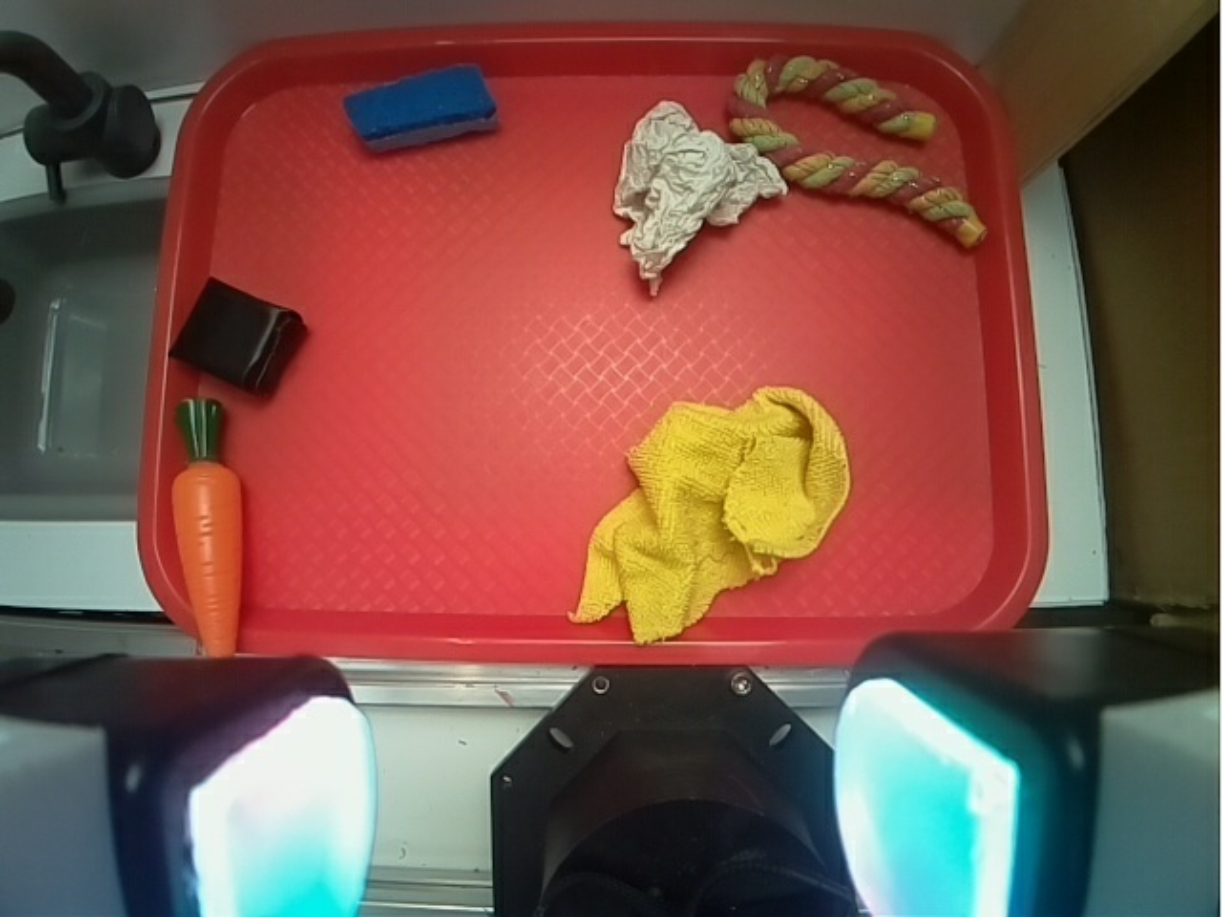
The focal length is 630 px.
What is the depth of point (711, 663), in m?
0.26
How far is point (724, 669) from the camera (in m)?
0.26
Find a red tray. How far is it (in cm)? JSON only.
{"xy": [480, 383], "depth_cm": 28.7}
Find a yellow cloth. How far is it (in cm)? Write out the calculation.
Pixel: (724, 505)
Edge pixels: (584, 575), (834, 423)
Size in pixels = sqrt((834 - 584)^2 + (575 - 423)^2) = 293 px
True size: about 12.1 cm
Distance from the camera = focal length * true size / size in pixels = 630 * 12.1 / 293 = 26.0 cm
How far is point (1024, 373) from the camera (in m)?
0.27
